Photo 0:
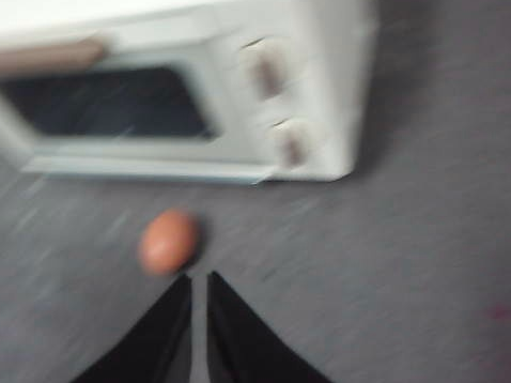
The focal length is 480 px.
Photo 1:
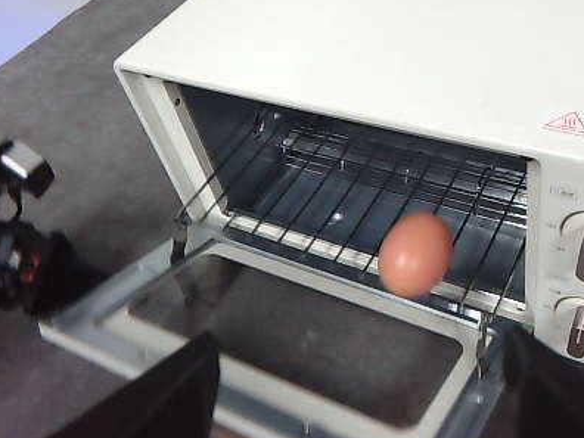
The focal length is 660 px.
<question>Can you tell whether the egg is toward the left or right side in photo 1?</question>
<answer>Right.</answer>
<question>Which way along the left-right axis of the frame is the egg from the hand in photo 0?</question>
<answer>Left.</answer>
